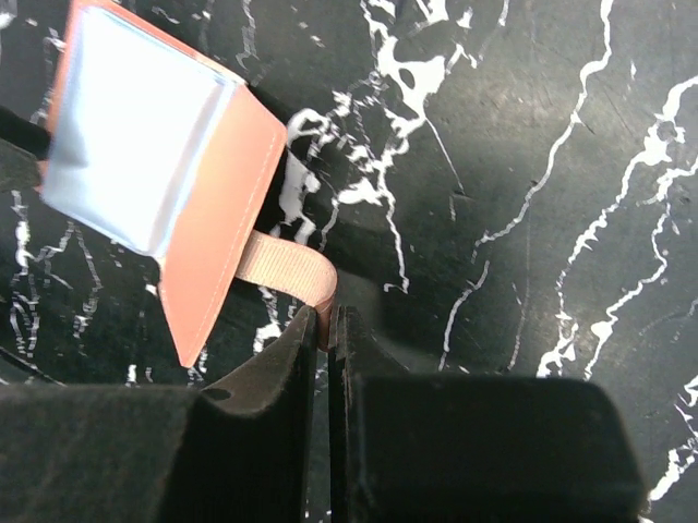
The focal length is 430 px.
Camera-to-point (284, 59) range? Report lengths in cm. Roughly is fine. Digits only.
18
camera to point (661, 372) distance pls
Report lengths in cm. Roughly is fine. Digits only.
17
Measure how far point (125, 325) and point (284, 59) are from each other. Report lengths in cm. Roughly is fine. Digits only.
17
Checking: how far is point (408, 246) from my camera right now? Report lengths in cm. Roughly is fine. Digits only.
19
Find the depth of point (589, 333). Report lengths in cm. Roughly is fine. Digits only.
17
